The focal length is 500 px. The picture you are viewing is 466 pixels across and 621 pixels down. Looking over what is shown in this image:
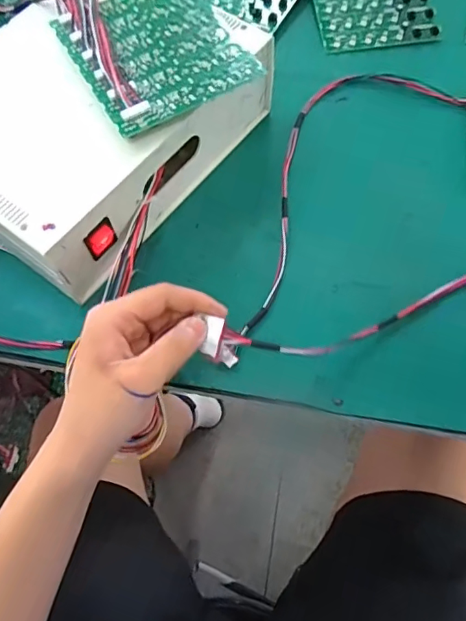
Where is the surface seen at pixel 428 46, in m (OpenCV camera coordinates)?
(0.196, -0.265, 0.497)

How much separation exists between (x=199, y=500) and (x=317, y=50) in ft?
2.736

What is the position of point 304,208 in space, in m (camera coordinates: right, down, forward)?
(0.061, -0.088, 0.427)

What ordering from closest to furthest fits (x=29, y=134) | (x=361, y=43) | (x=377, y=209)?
(x=29, y=134) → (x=377, y=209) → (x=361, y=43)

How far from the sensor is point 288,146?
17.80 inches

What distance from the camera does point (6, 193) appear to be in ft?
1.127

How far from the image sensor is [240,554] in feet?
3.135

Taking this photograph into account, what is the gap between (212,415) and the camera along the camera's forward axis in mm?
1005

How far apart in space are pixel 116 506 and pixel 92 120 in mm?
404

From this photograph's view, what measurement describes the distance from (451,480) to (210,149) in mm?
432

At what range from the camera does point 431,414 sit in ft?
1.232

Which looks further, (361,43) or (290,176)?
(361,43)

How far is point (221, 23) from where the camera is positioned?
39.4 centimetres

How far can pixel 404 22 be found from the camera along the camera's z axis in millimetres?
503

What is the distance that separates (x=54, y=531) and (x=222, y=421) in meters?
0.753

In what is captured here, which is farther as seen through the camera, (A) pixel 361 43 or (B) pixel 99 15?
(A) pixel 361 43

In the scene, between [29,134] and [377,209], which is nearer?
[29,134]

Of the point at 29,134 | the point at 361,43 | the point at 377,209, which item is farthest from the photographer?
the point at 361,43

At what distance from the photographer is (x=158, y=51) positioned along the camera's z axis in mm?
382

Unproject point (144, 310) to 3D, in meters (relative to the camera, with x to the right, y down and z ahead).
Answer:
(-0.056, 0.000, 0.314)

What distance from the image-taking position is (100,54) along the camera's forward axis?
0.376 meters

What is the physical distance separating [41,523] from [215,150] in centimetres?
32.0

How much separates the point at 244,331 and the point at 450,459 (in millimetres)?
328
